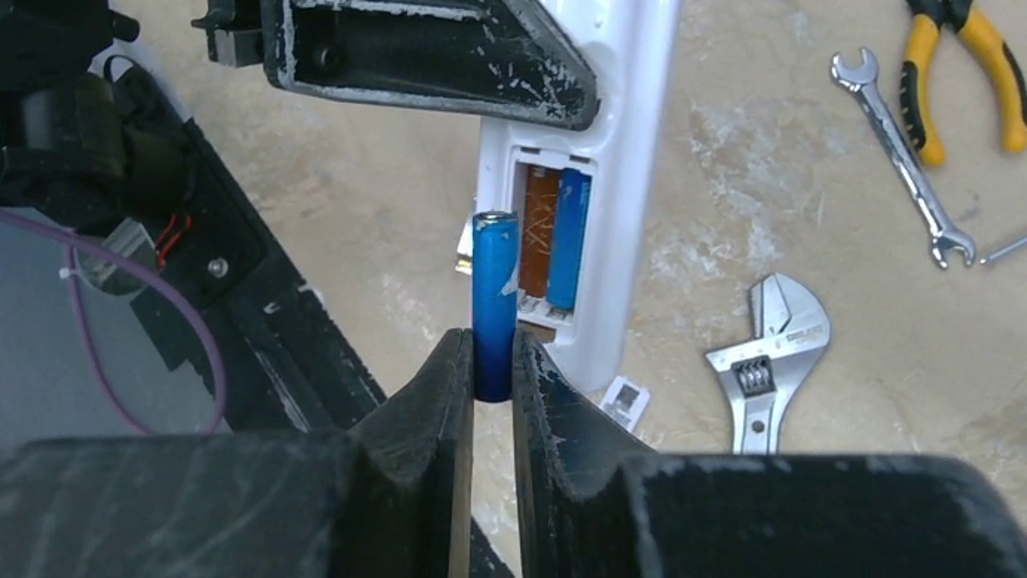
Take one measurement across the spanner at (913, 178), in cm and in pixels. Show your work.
Actual span ≈ 11.6 cm
Edges: (853, 66), (952, 252)
Apparent span = √((952 − 853)² + (252 − 66)²) = 211 px
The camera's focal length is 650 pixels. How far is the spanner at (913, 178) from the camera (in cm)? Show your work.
Depth = focal length × actual span / apparent span = 650 × 11.6 / 211 = 35.7 cm
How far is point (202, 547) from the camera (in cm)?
3.0
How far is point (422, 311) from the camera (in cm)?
42.3
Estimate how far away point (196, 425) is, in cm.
45.9
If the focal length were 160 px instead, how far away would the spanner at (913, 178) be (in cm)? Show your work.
Depth = focal length × actual span / apparent span = 160 × 11.6 / 211 = 8.8 cm
